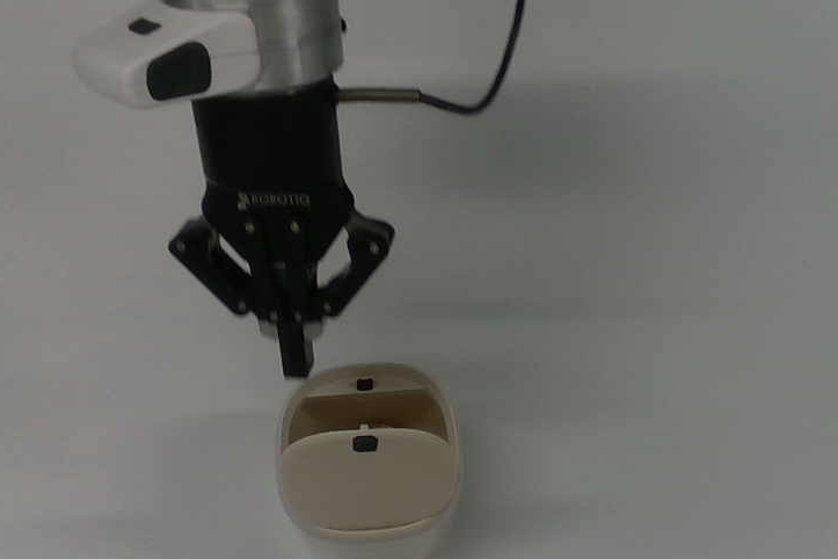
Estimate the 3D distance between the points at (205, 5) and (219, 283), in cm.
16.6
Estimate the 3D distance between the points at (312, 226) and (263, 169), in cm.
5.2
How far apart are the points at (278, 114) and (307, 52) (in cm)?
3.4
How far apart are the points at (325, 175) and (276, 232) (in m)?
0.049
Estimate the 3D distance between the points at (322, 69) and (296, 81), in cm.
1.7
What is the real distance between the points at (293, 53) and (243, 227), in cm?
10.7
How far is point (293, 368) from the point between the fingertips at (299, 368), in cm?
1.1
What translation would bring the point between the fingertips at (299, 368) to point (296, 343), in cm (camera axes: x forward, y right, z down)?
-2.1, 0.1, -1.5
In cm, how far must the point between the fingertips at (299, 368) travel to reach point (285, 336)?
3.0
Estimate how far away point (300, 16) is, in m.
0.493
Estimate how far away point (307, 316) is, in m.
0.596
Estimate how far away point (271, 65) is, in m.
0.495
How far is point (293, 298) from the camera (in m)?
0.591
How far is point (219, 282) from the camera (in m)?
0.591
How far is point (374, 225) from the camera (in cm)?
57.9
